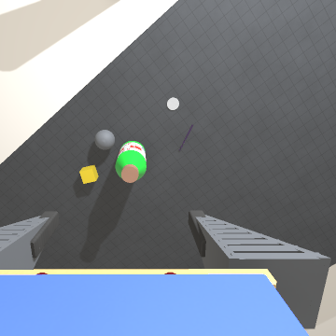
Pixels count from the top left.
To center the coin @ (173, 104) on the tool axis, the gripper moves 7.4 cm to the right and 5.4 cm up.
Looking down the gripper's axis, the fingertips are behind the coin @ (173, 104) by 41.4 cm.
To be in line with the block @ (89, 174), the fingertips should slide 10.9 cm to the left.
The forward offset of the block @ (89, 174) from the gripper's fingertips along the gripper's pointing direction is 39.3 cm.
The forward offset of the ball @ (104, 139) from the gripper's fingertips along the gripper's pointing direction is 37.7 cm.
The distance separating the bottle @ (130, 161) from the fingertips is 30.6 cm.
